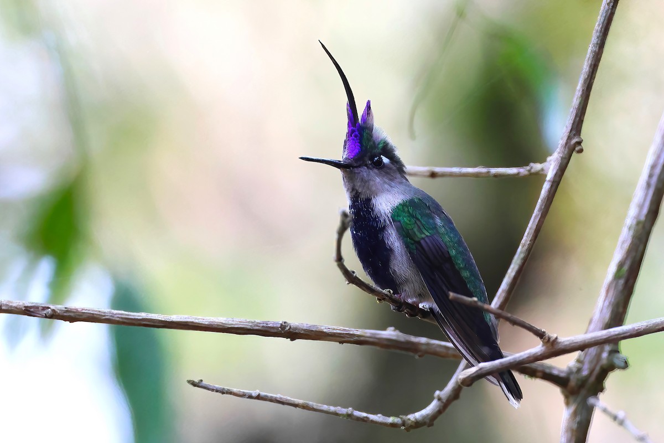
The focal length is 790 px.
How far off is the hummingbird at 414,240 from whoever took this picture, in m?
roughly 0.180 meters

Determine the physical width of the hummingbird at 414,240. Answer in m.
roughly 0.023 meters

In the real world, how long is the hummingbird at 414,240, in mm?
roughly 96 millimeters

